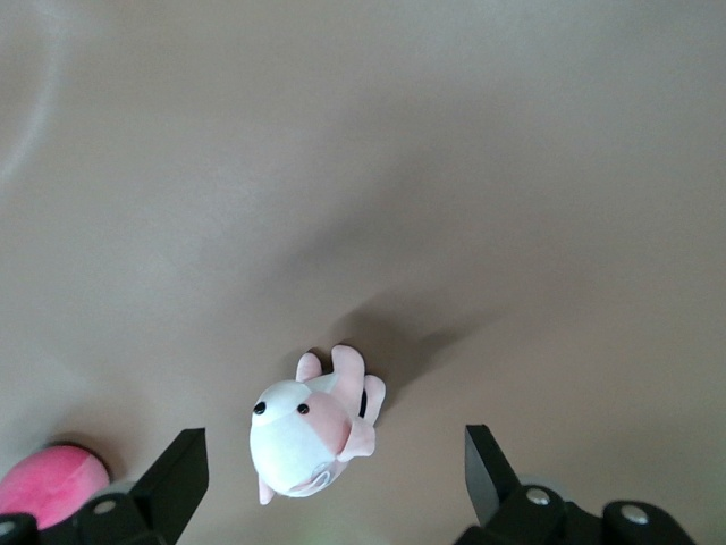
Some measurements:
> Point to a pink toy, then give the depth in cm. Don't guess: give 'missing' if it isn't shown.
<47, 486>, 62.0 cm
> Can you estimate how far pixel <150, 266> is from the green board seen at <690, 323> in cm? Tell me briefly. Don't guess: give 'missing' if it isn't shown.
missing
> At what distance from the camera does pixel <297, 375> appear in cm? Tell me briefly.
Estimated at 53.9 cm.
> depth of pixel <508, 83>
In cm, please. Tell me briefly.
Depth: 37.5 cm.
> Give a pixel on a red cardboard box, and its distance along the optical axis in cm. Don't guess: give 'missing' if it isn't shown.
missing
